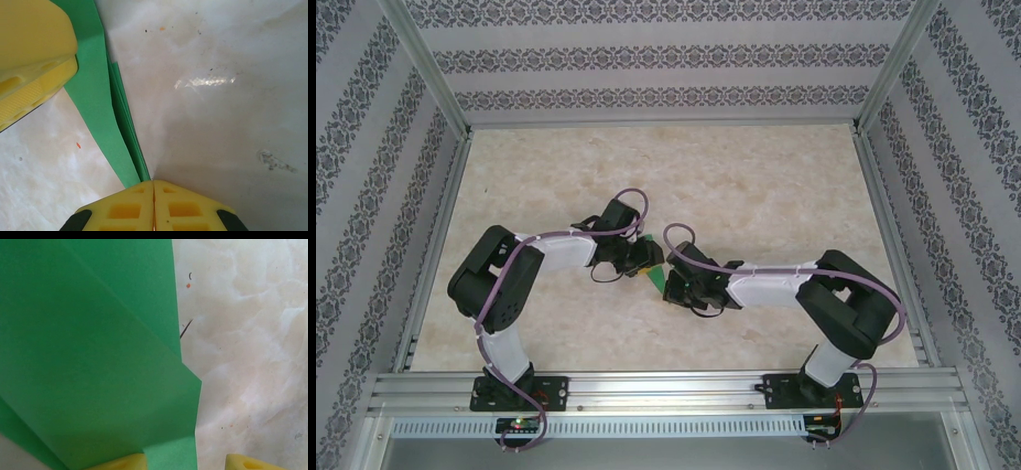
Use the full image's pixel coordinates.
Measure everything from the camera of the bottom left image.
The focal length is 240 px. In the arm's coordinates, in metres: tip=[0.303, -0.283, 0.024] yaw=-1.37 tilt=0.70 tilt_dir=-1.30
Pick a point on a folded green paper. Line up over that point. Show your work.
Folded green paper: pixel (84, 350)
Spot straight below the gripper: (173, 454)
Offset right in the image ≈ -0.029 m
Offset up in the image ≈ 0.050 m
Image right, in the arm's axes = (cos(yaw), sin(yaw)) = (cos(-1.37), sin(-1.37)) = (0.199, -0.980)
Image up, in the arm's axes = (-sin(yaw), cos(yaw)) = (0.980, 0.199)
Move = offset right × image right + offset up × image up = -0.029 × (0.199, -0.980) + 0.050 × (0.980, 0.199) = (0.043, 0.038) m
Target = tip + move = (0.303, -0.283) + (0.043, 0.038) = (0.346, -0.245) m
Distance to move = √(0.043² + 0.038²) = 0.057 m
Lined up to begin with (within 0.02 m)? 0.057 ≥ 0.02, so no
